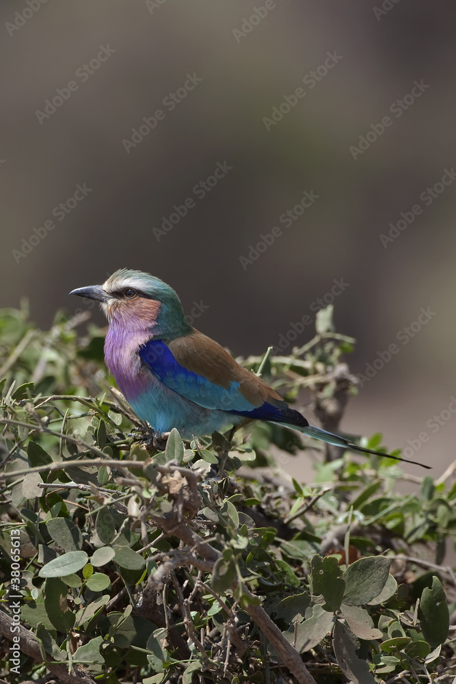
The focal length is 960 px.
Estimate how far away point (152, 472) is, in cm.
49.2
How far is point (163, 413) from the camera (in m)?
0.74
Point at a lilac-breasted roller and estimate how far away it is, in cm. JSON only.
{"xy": [182, 364], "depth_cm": 75.4}
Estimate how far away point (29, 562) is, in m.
0.59
